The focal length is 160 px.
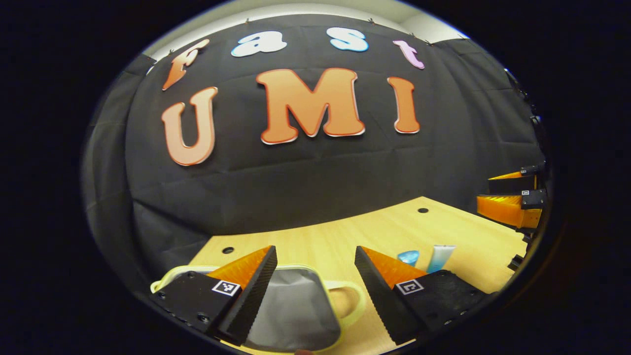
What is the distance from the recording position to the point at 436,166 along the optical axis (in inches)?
26.61

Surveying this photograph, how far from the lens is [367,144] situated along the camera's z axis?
1.961 ft

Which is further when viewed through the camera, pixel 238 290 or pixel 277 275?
pixel 277 275

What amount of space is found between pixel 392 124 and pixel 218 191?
2.623ft

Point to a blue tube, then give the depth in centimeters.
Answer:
[408,257], 27.4 centimeters

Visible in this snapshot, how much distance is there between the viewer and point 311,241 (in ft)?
1.871

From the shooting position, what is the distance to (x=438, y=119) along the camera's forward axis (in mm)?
605

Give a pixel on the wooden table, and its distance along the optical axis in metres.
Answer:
(344, 236), 0.574 metres

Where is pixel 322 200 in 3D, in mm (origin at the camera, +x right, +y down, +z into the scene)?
(29, 96, 644)

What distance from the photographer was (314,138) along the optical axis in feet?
1.850

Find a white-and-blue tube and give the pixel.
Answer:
[439,259]

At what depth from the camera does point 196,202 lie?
54.7 cm

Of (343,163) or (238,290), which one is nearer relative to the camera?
(238,290)

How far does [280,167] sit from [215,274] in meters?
0.520

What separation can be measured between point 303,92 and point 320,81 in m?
0.087

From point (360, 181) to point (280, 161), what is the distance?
0.335 metres

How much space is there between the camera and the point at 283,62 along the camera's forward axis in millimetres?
434

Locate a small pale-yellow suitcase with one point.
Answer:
(296, 305)

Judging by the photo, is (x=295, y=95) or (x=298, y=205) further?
(x=298, y=205)

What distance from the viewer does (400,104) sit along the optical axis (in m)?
0.560

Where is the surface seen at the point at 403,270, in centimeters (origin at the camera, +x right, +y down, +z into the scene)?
(6.2, 7.1, 8.0)
